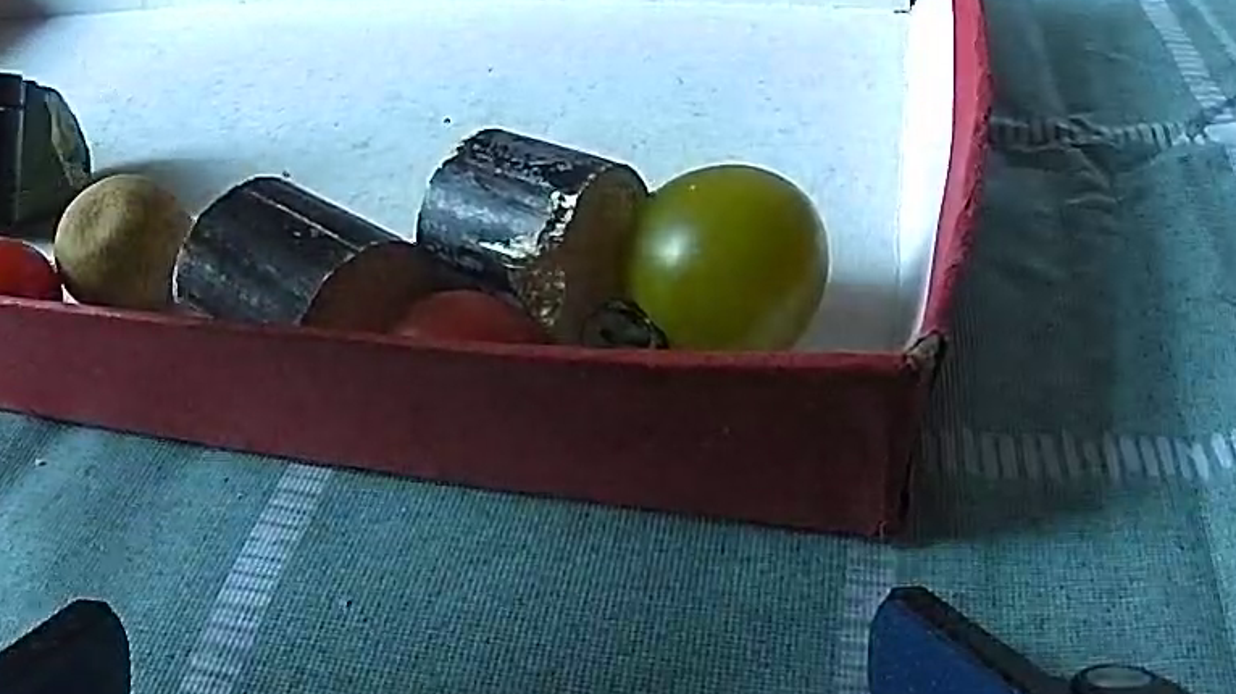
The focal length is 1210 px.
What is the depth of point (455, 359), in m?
0.167
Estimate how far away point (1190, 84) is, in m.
0.266
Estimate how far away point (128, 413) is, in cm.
20.4
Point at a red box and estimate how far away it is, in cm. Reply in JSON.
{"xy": [329, 39], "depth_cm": 32.9}
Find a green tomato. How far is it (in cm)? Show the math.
Location: (733, 244)
Edges: (630, 257), (828, 257)
Apparent span = 828 - 630 = 198 px
Real span ≈ 3.2 cm
Distance from the camera = focal length * real span / apparent span = 1210 * 3.2 / 198 = 19.6 cm
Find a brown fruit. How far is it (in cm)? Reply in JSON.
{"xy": [123, 236], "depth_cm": 22.2}
